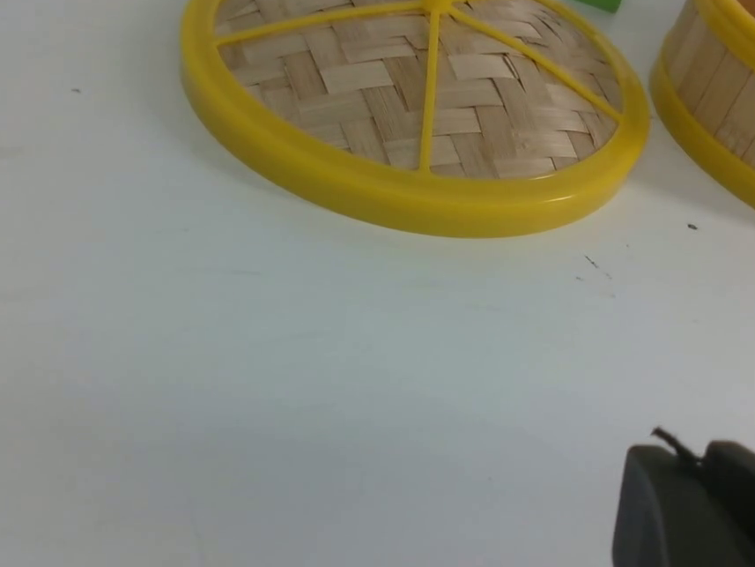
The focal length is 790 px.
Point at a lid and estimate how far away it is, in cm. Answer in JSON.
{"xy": [417, 99], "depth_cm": 32.5}
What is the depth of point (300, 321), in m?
0.266
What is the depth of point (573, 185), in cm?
32.2
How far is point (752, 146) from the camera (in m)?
0.361
